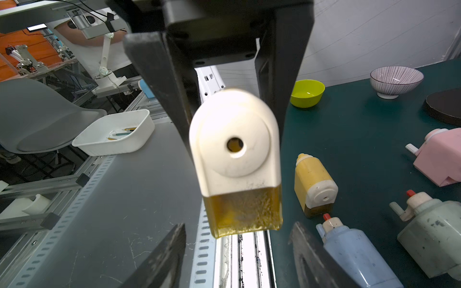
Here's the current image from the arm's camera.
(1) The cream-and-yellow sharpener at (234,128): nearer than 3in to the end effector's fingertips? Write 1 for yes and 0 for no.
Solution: 1
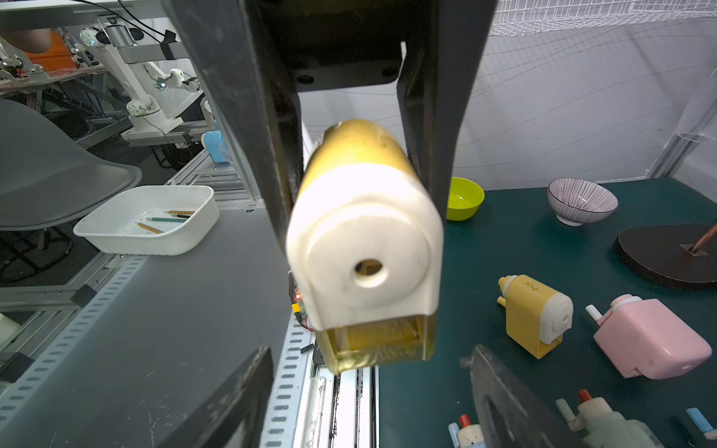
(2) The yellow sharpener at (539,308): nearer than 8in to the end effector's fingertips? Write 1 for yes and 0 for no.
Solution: 0
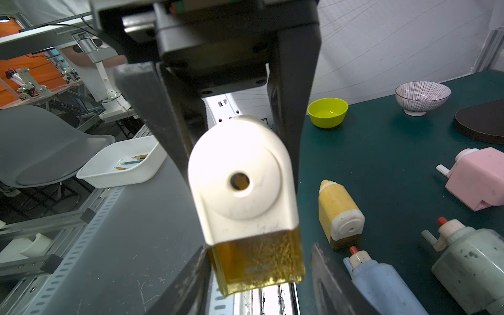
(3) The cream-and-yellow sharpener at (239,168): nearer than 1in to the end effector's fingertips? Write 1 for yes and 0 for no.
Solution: 0
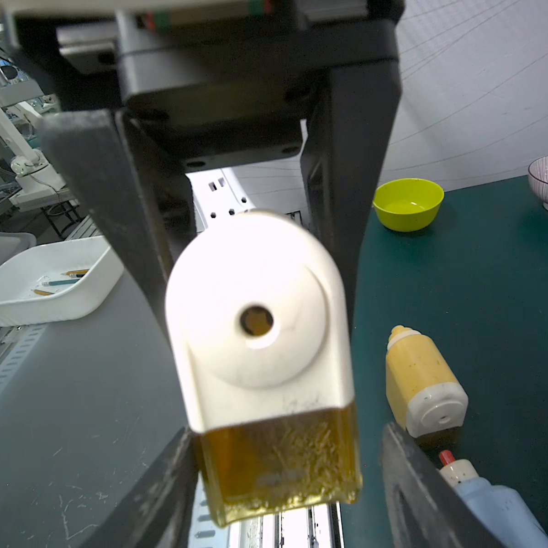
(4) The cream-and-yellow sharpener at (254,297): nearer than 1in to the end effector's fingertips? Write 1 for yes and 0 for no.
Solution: 0
